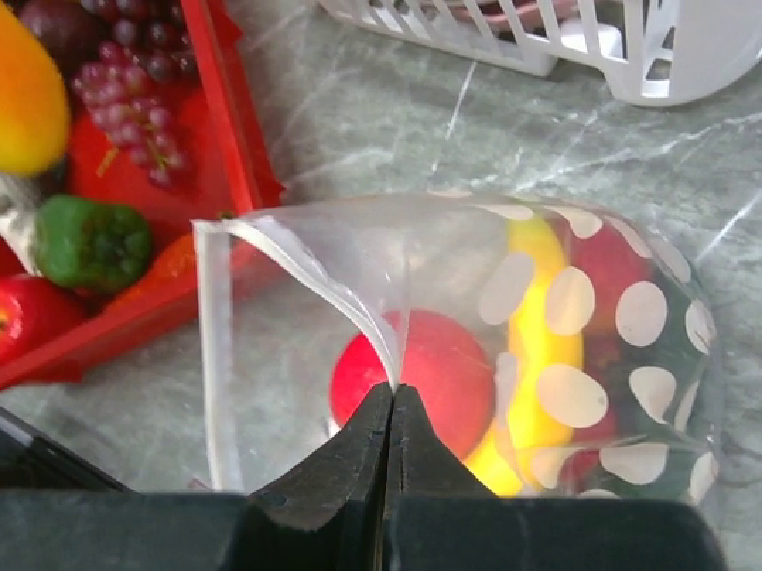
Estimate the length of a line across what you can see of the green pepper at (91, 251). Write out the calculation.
True span: about 6.6 cm
Endpoints: (85, 289), (100, 203)
Span in pixels = sqrt((100 - 85)^2 + (289 - 203)^2) = 87 px
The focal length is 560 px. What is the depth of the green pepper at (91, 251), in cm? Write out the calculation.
Depth = focal length * true span / span in pixels = 560 * 6.6 / 87 = 42.5 cm
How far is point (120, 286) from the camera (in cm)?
43.1
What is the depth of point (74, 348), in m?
0.38
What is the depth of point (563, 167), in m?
0.35
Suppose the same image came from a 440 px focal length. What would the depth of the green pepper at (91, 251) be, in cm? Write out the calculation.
Depth = focal length * true span / span in pixels = 440 * 6.6 / 87 = 33.4 cm
